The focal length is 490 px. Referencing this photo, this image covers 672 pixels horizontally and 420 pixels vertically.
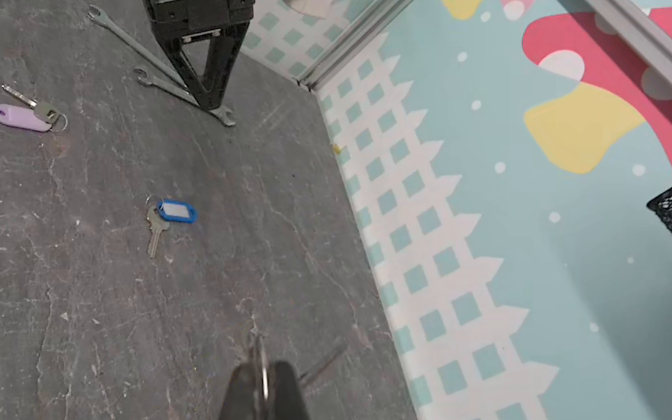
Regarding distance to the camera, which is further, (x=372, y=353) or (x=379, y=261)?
(x=379, y=261)

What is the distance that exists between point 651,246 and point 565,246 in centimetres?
8.0

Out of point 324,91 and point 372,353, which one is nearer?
point 372,353

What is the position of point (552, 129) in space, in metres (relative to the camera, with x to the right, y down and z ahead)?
(0.265, -0.100, 0.649)

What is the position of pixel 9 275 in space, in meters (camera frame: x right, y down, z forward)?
(-0.236, 0.044, 0.335)

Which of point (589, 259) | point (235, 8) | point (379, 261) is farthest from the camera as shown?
point (379, 261)

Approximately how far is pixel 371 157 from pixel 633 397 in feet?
1.405

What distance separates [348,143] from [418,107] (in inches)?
5.55

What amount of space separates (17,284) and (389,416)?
0.413 metres

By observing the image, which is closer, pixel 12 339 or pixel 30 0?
pixel 12 339

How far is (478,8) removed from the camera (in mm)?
753

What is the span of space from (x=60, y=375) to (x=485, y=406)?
47.5 centimetres

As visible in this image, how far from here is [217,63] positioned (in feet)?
1.110

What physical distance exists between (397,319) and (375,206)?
0.529 feet

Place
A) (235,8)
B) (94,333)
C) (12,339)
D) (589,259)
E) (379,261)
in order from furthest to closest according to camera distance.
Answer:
1. (379,261)
2. (589,259)
3. (94,333)
4. (12,339)
5. (235,8)

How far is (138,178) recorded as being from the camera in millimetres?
470

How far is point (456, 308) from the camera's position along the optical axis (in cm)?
68.0

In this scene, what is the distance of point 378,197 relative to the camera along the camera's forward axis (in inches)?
31.35

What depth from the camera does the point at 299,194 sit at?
0.682 m

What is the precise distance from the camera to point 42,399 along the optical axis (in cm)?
32.2

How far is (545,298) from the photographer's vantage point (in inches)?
24.29

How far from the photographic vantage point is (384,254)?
76.7cm

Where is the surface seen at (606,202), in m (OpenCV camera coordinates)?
(0.293, -0.015, 0.597)
